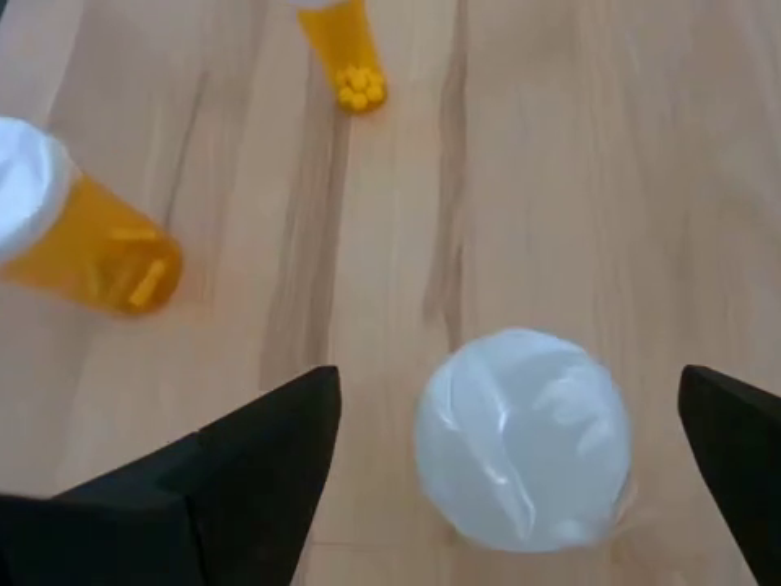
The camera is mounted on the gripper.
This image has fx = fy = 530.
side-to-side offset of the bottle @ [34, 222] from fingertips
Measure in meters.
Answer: Something like 0.12 m to the left.
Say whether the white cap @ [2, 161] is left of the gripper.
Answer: yep
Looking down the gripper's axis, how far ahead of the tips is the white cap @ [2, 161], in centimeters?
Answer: Roughly 5 cm.
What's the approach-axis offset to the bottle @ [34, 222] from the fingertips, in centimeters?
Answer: 4 cm or so.
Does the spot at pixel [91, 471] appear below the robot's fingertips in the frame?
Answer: Yep.
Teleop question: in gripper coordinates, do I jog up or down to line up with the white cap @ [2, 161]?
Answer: You'd move up.
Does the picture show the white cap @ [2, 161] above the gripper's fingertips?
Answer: Yep.
